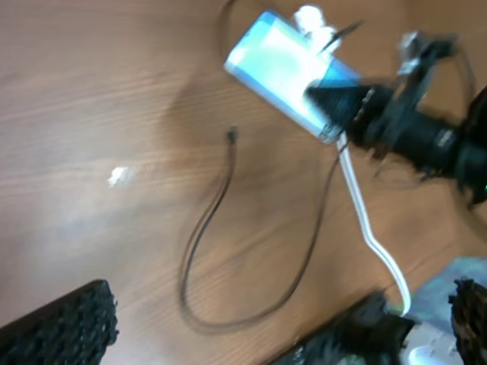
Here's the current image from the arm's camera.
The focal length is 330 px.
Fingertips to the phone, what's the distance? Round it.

32 centimetres

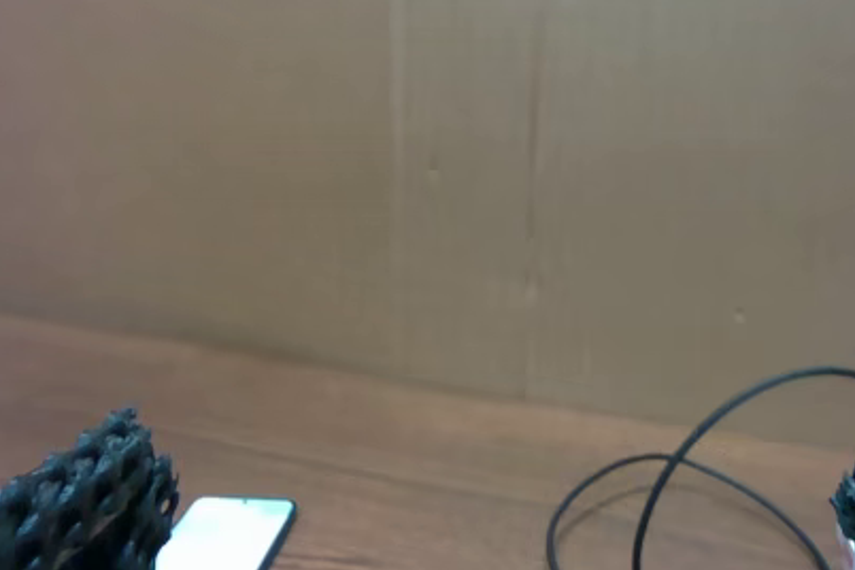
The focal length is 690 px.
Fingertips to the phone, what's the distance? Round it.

44 centimetres

